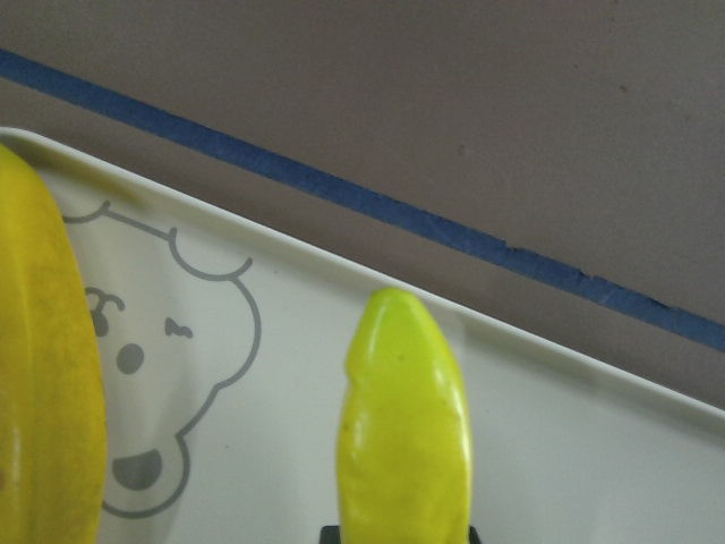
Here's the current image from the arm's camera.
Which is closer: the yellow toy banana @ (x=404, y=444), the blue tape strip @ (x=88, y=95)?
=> the yellow toy banana
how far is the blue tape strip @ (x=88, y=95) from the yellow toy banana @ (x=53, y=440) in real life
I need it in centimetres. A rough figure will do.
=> approximately 12 centimetres
